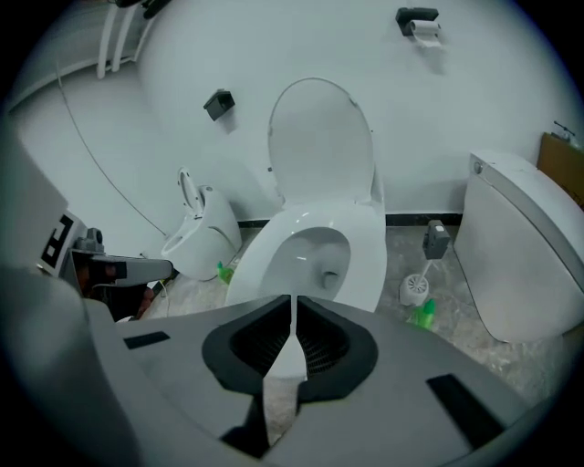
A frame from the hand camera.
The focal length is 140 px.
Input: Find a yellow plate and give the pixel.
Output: Not in view.
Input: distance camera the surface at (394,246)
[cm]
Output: About 65.2 centimetres.
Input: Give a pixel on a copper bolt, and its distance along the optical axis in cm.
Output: Not in this picture.
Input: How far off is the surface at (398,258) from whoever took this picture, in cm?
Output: About 59.3 centimetres.
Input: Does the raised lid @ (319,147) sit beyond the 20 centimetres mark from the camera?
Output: Yes.
